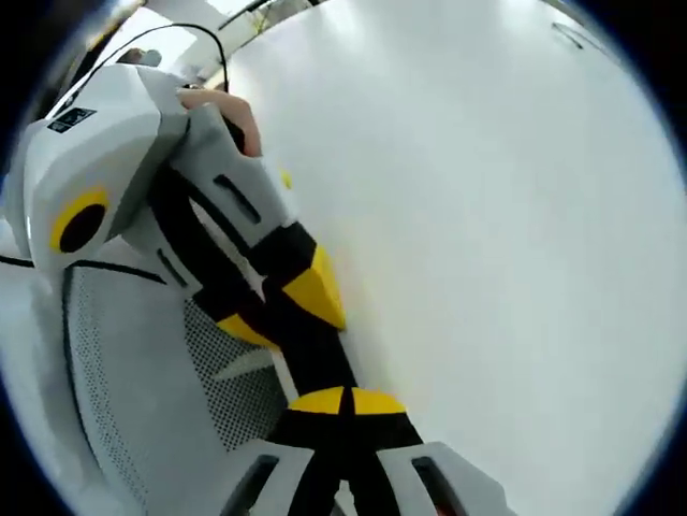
Q1. Find the depth of pixel (357,219). Tell me briefly.
A1. Roughly 14.0 cm from the viewpoint.

Q2. Need depth of pixel (499,153) from the camera. Tell me briefly.
A2. 10.8 cm, roughly.

Q3. depth of pixel (209,340)
Answer in a sentence.
A3. The depth is 19.2 cm.

Q4. Pixel (166,282) is how far from the camera? Tell me briefly.
A4. Estimated at 9.9 cm.

Q5. Report the depth value at pixel (421,158). Tell me briefly.
A5. Looks like 12.7 cm.

Q6. Could you estimate how far pixel (342,245) is from the camera? Answer in a sentence.
A6. I'd estimate 14.2 cm.

Q7. Can you tell how far pixel (490,124) is from the camera? Answer in a sentence.
A7. It's about 11.0 cm away.

